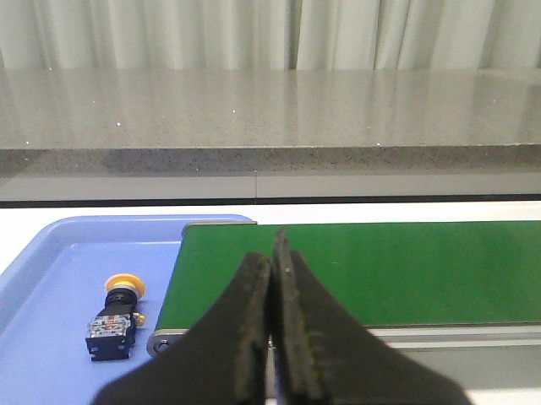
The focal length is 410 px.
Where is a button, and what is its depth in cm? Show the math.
Location: (117, 310)
Opposite edges: (100, 360), (136, 276)
Apparent size = √((136 - 100)² + (360 - 276)²) = 91 px
Physical size ≈ 8.3 cm
Distance = focal length × physical size / apparent size = 410 × 8.3 / 91 = 37.4 cm
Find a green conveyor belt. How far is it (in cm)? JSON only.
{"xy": [363, 269], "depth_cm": 37.9}
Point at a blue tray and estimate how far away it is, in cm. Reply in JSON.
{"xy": [51, 254], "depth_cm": 48.8}
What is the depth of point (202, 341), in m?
0.07
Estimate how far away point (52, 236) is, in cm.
50.0
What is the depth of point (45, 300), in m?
0.43
